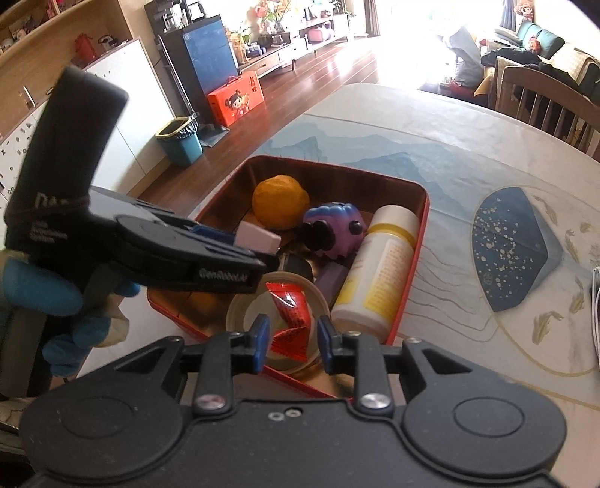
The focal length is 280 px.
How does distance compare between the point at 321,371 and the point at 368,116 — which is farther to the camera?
the point at 368,116

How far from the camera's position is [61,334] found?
109mm

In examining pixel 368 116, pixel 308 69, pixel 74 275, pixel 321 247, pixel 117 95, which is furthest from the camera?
pixel 308 69

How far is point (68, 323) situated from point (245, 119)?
7.378 ft

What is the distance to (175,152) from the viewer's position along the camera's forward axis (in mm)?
1681

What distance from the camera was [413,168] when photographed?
1.044 feet

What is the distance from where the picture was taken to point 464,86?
5.492ft

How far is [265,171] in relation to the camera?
28.5 cm

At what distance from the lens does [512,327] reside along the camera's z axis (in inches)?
7.38

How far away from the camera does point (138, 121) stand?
1461 mm

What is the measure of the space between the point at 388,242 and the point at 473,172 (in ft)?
0.703

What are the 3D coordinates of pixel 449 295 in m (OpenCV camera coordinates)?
(0.138, 0.034, 0.220)

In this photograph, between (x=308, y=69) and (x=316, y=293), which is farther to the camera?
(x=308, y=69)

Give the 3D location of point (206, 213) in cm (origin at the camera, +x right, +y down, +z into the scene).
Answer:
(-8.1, -4.0, 24.8)

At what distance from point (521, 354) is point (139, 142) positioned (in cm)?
202.4

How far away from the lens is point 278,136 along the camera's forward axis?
16.23 inches

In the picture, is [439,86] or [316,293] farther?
[439,86]

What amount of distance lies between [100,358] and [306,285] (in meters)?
0.245

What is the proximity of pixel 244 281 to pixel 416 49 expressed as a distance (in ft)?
11.097

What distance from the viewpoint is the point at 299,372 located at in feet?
0.658

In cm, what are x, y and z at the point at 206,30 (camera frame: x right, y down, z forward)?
(-65.7, -167.8, 148.9)

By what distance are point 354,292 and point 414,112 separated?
383mm

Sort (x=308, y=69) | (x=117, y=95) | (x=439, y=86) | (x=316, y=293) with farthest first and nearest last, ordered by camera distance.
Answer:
1. (x=308, y=69)
2. (x=439, y=86)
3. (x=316, y=293)
4. (x=117, y=95)
